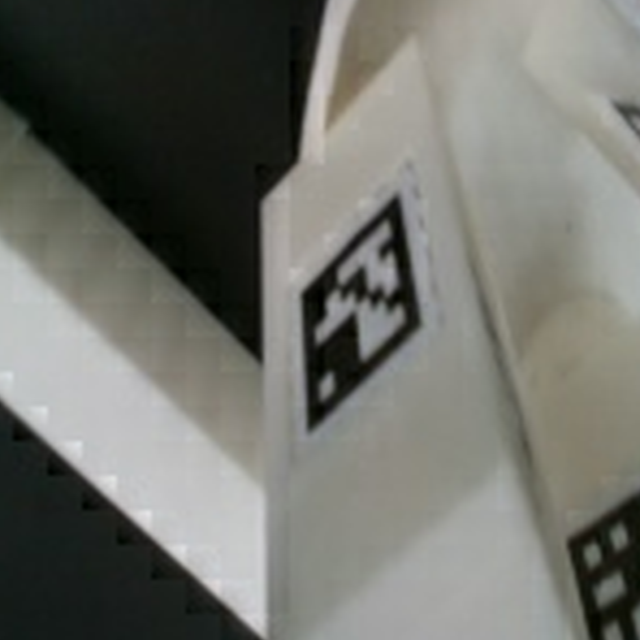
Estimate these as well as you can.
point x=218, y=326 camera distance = 16.9 centimetres
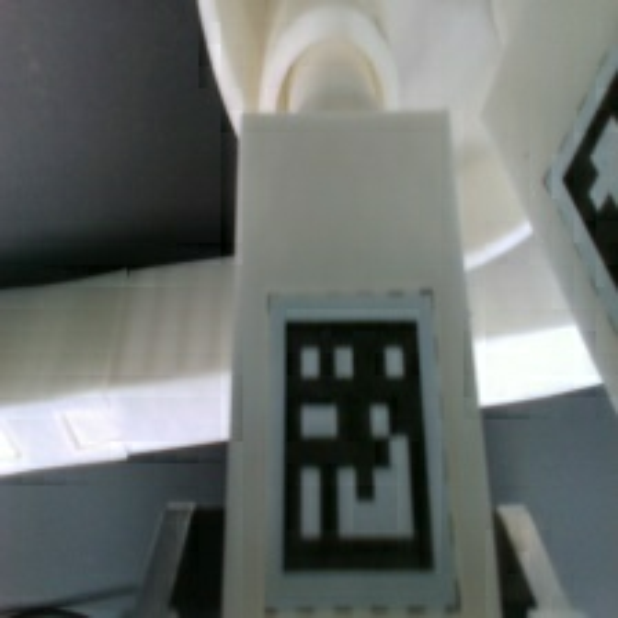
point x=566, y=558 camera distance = 26.6 centimetres
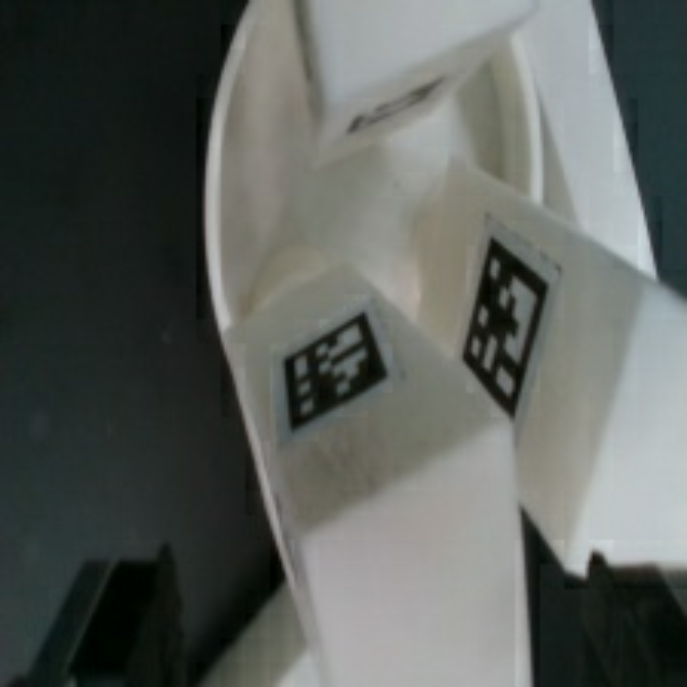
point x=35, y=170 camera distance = 15.0 centimetres
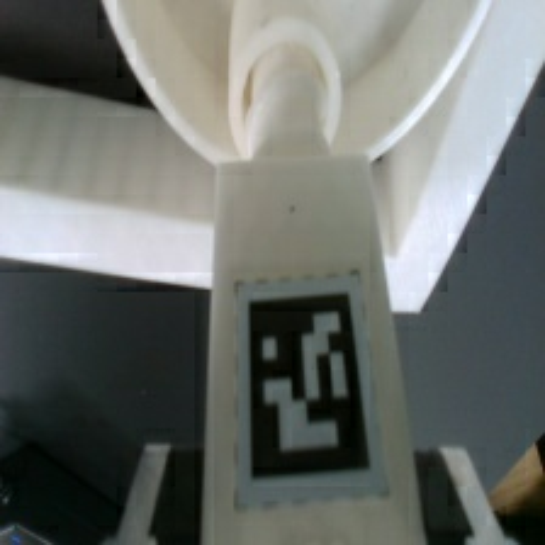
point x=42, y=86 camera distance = 13.4 centimetres
